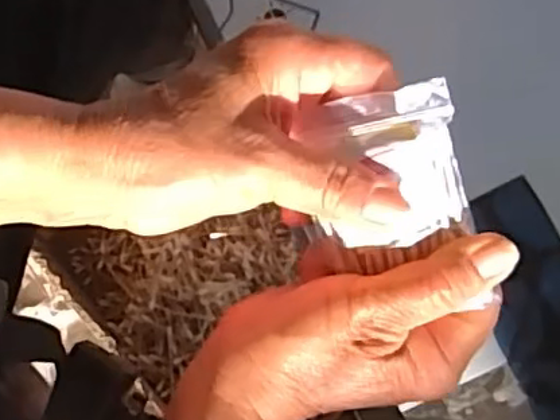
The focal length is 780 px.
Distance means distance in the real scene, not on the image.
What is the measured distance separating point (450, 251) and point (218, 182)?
89 mm

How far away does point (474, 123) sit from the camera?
0.461 metres

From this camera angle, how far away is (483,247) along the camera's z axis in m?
0.280

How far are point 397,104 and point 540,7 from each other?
24.9 centimetres

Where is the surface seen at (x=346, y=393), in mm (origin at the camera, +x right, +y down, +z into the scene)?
(24, 67, 286)

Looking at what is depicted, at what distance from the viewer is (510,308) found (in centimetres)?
43.9

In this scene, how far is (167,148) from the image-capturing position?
252 millimetres

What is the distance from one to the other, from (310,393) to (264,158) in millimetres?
92

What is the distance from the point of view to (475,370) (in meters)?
0.431

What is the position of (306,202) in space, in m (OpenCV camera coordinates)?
(0.009, -0.002, 0.261)

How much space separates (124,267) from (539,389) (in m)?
0.529

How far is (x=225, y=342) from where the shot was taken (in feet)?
0.963

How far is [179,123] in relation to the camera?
25.5cm

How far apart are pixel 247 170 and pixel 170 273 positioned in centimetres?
57.8

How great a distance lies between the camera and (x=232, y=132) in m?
0.252

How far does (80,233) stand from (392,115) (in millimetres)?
655

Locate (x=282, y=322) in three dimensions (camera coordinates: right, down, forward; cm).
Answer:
(0.1, 4.1, 28.3)

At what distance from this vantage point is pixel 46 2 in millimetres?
434
